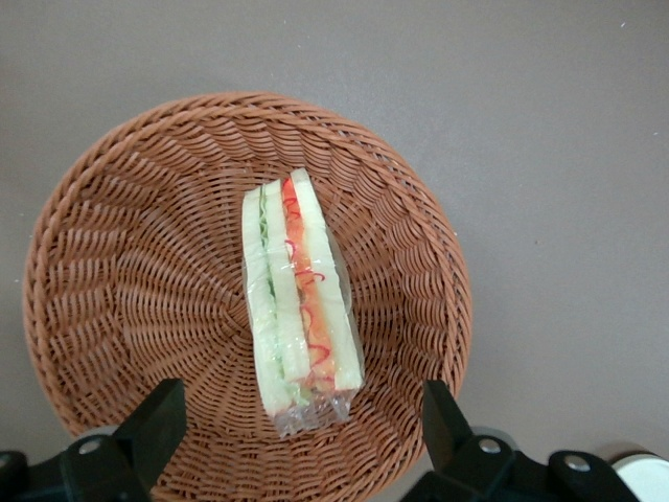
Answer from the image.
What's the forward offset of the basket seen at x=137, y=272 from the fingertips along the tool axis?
5.6in

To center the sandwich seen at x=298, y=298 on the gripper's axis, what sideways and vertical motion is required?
left: 0.3in, up: 0.9in

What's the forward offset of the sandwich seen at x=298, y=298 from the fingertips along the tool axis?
1.9in

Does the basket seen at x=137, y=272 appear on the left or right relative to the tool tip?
left

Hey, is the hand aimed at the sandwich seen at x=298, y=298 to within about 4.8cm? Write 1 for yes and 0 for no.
1

